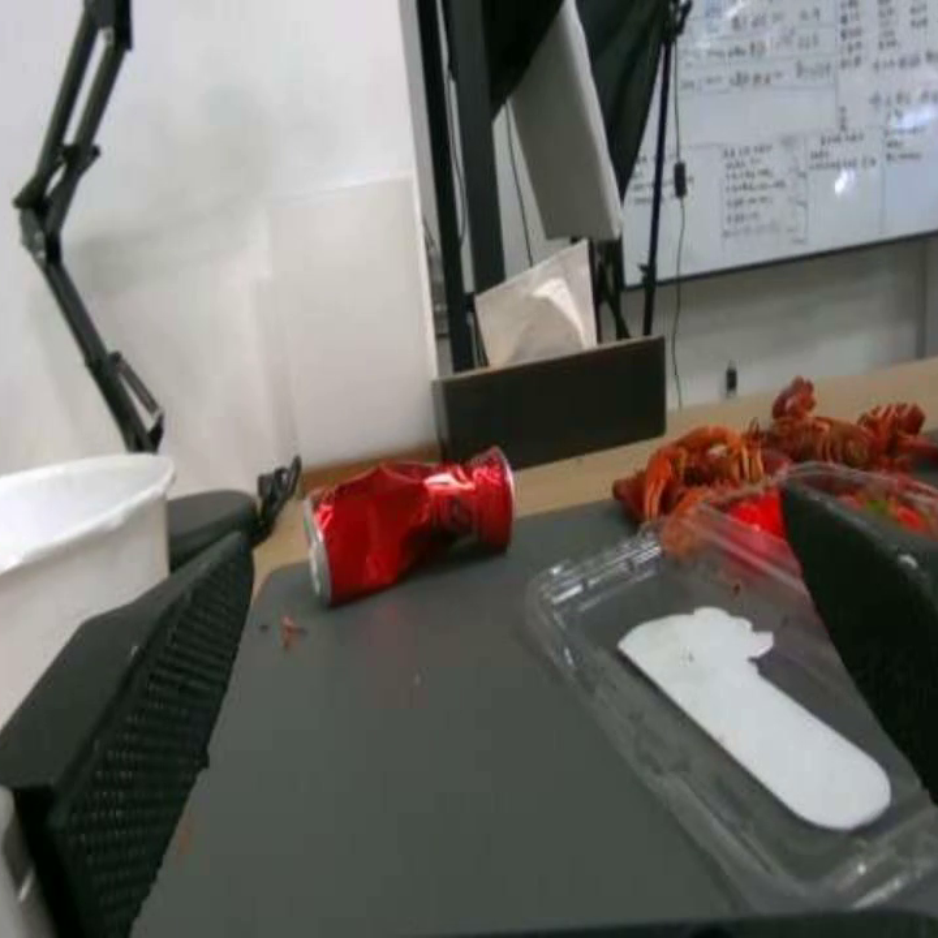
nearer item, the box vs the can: The box.
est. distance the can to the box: 218 millimeters.
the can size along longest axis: 138 millimeters.
